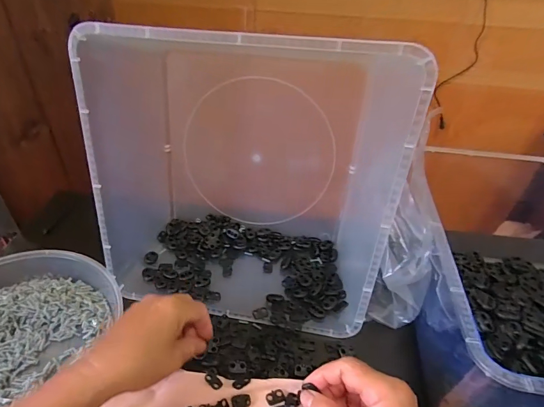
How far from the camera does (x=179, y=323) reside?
11.81 inches

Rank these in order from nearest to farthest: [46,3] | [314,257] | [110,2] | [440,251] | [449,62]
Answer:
[440,251] < [314,257] < [46,3] < [110,2] < [449,62]

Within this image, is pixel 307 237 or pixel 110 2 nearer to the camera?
pixel 307 237

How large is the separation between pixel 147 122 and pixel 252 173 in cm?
14.7

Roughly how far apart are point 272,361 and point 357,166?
252 millimetres

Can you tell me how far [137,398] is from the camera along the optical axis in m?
0.322

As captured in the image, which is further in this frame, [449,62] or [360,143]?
[449,62]

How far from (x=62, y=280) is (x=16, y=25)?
0.394m

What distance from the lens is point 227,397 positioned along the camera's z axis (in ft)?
1.094

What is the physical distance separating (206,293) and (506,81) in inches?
34.73

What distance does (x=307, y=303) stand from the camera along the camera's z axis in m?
0.425

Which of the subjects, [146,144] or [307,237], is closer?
[146,144]

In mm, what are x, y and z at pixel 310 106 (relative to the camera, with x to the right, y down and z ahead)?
(44, -114, 438)

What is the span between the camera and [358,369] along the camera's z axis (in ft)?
0.890

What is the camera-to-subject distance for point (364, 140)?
1.441ft

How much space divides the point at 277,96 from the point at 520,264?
384 mm

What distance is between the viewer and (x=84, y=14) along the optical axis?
616 mm

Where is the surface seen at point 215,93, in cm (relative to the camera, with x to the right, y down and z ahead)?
(-7.1, -13.4, 44.5)

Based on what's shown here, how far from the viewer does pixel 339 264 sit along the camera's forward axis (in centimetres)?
47.7

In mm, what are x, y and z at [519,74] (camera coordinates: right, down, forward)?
(555, -288, 878)

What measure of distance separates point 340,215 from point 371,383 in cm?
26.1

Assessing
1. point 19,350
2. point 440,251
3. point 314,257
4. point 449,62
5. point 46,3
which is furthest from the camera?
point 449,62

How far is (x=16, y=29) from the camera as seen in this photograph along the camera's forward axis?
526mm
